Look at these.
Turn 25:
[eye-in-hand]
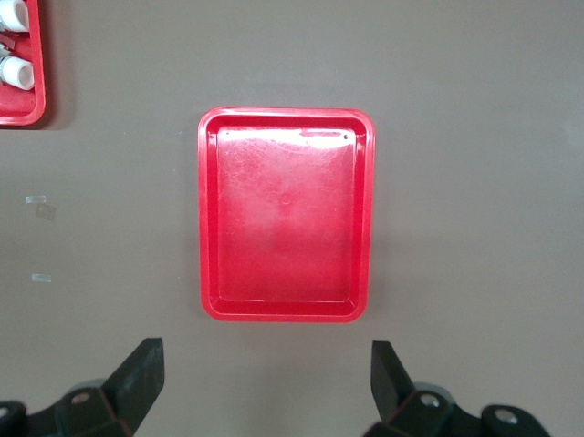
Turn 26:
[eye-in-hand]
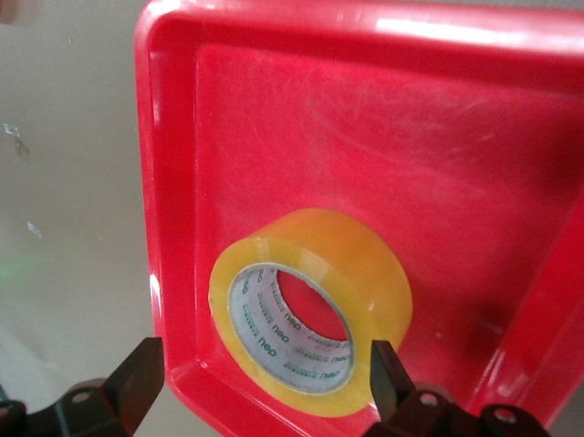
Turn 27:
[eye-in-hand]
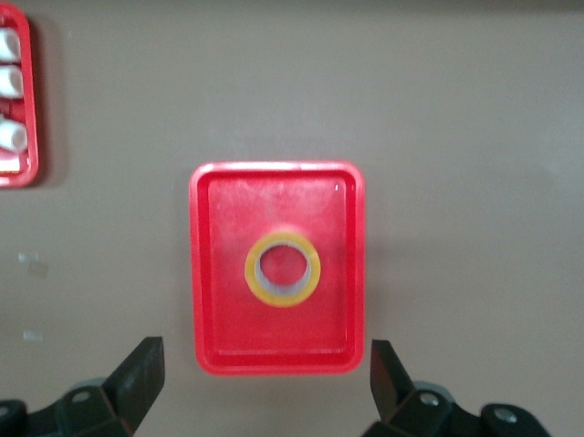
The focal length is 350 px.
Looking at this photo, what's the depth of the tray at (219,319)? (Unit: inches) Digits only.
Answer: 22.6
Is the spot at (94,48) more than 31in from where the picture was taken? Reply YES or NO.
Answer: NO
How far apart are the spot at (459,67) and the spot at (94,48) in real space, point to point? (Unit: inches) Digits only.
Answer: 22.4
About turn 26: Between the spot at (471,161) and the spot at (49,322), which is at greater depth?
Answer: spot at (49,322)
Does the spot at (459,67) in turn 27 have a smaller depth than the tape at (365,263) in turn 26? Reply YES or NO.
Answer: NO
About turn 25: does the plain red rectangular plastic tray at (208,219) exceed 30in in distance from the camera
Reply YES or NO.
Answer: NO
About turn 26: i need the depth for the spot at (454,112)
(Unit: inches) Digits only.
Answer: 6.2
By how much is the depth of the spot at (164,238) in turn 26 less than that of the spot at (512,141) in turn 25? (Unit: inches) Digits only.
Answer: 11.3
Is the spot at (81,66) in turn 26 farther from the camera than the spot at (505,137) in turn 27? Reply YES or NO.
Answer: NO
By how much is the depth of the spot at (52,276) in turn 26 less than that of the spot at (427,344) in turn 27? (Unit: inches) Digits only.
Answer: 4.2
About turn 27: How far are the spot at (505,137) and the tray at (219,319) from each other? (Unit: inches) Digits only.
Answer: 21.4
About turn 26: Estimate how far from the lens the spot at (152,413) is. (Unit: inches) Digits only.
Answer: 17.3
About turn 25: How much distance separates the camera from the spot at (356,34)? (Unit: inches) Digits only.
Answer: 21.1
